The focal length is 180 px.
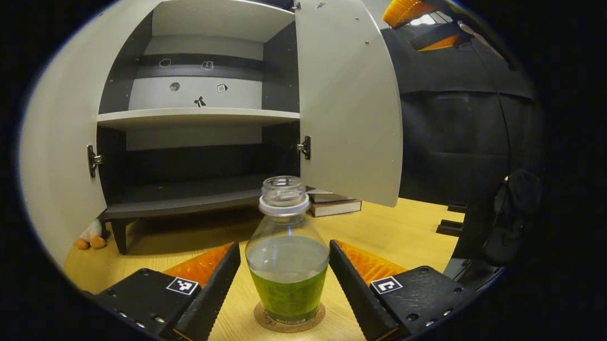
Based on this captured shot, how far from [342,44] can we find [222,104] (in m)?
0.459

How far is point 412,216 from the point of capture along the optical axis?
520 millimetres

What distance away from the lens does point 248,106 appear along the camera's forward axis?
61.1 centimetres

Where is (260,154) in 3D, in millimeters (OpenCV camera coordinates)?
(-169, -70, 682)

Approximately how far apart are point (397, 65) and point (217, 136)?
3.829ft

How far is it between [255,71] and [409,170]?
3.301 feet

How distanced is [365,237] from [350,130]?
12.45 inches

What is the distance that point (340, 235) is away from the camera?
45.0 cm

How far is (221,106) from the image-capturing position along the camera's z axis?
1.795 feet

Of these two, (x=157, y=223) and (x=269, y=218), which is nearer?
(x=269, y=218)

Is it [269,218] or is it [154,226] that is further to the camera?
[154,226]

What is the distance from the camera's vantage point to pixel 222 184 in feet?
1.619

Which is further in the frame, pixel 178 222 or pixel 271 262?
pixel 178 222

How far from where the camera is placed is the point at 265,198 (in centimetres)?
12.5

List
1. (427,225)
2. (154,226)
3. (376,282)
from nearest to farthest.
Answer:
(376,282), (154,226), (427,225)

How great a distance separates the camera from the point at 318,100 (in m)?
0.374

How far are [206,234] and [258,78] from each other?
2.136ft

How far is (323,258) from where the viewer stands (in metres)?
0.122

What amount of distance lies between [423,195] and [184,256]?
115.9 centimetres

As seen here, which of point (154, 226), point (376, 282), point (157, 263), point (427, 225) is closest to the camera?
point (376, 282)

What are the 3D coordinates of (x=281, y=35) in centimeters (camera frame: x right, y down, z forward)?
(-6.7, -55.3, 46.5)

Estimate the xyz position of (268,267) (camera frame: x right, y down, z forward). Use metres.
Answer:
(-0.024, 0.080, 0.111)

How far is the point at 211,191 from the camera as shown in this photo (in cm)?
41.7
